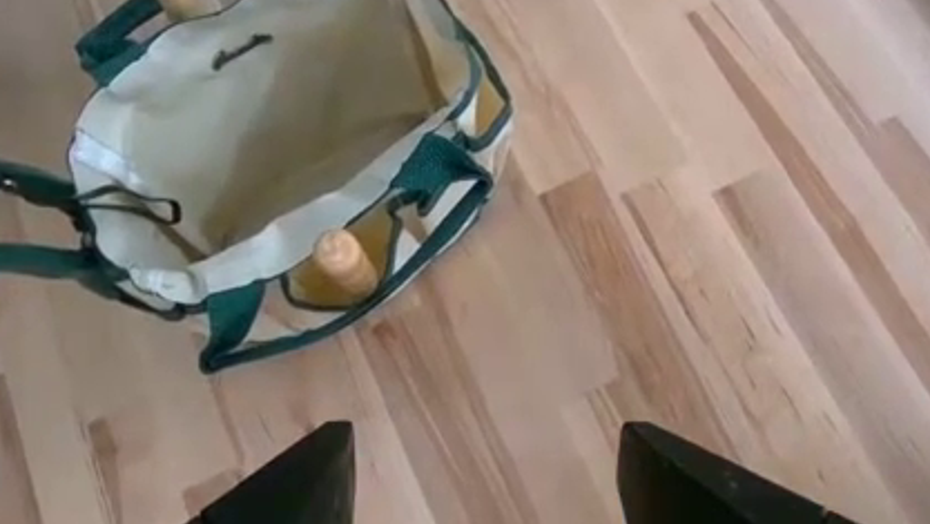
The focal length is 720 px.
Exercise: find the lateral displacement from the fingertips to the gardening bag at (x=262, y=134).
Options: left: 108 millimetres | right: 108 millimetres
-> left: 108 millimetres
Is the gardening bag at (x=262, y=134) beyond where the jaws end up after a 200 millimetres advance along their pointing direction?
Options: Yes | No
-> Yes
